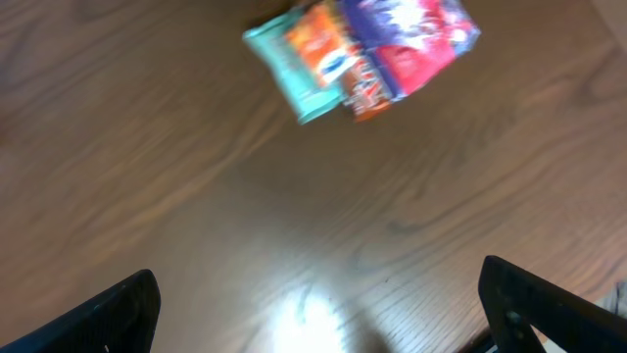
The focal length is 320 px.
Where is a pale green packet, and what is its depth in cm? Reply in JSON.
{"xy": [312, 99], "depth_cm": 38.9}
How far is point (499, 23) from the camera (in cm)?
42.2
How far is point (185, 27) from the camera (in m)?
0.406
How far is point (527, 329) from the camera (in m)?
0.070
